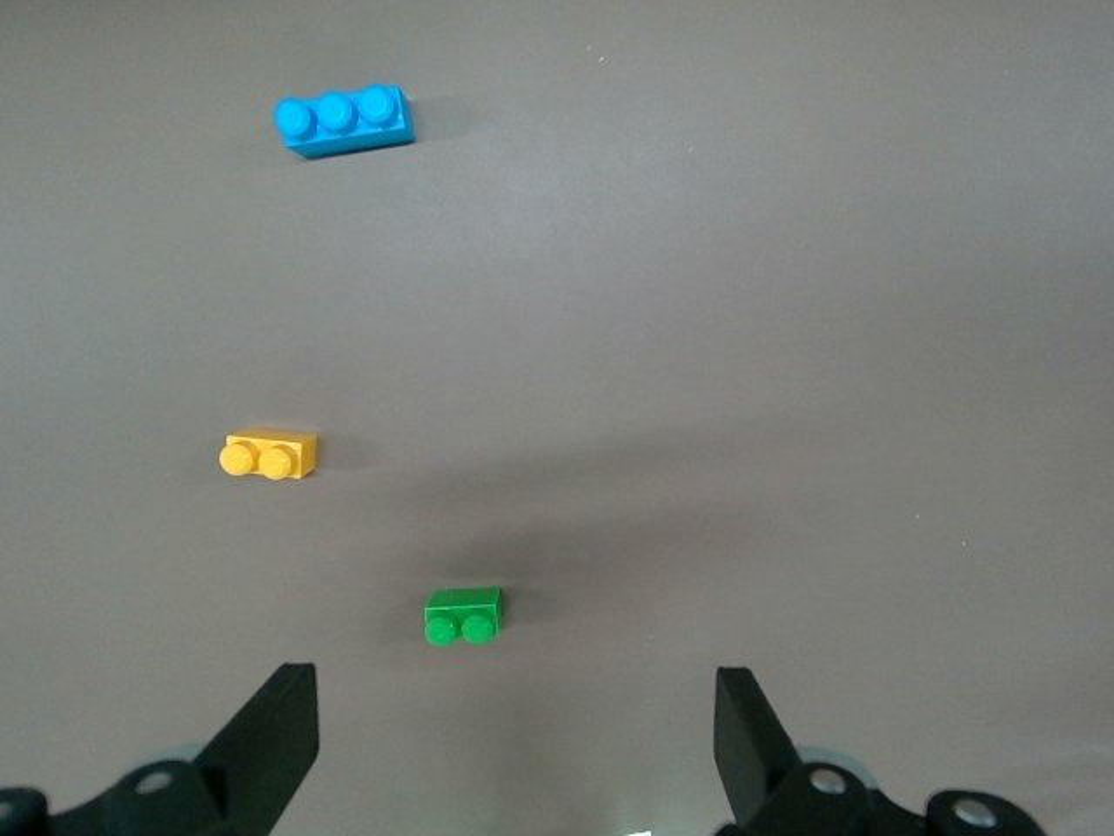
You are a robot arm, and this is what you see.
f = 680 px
If the picture stays fixed, which way must the frame move to put the block at <335, 122> in the centre, right or left?
a) left
b) right
a)
Reading the photo as a north-up map, which of the green brick at <470, 613> or the block at <335, 122> would you reach first when walking in from its northern edge?
a) the block
b) the green brick
a)
Once the picture is rotated 180 degrees, which would have the larger top-origin y pixel value, the block at <335, 122> or the green brick at <470, 613>?
a) the green brick
b) the block
b)
